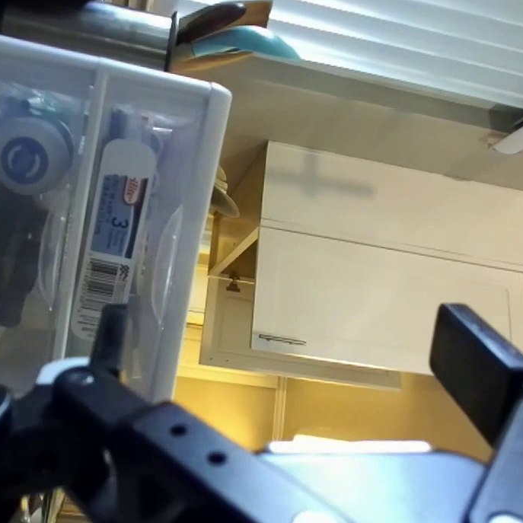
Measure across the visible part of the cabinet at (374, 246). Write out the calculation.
Real size: about 71.6 cm
Edge pixels: (361, 371), (384, 164)
Size in pixels = sqrt((384 - 361)^2 + (371 - 164)^2) = 208 px
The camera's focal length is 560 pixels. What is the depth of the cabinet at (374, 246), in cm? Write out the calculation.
Distance = focal length * real size / size in pixels = 560 * 71.6 / 208 = 192.8 cm
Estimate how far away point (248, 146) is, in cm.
194.0
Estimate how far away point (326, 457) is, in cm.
9.4
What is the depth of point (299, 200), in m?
1.876
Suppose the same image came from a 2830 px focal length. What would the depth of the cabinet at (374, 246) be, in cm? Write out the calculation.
Distance = focal length * real size / size in pixels = 2830 * 71.6 / 208 = 974.2 cm
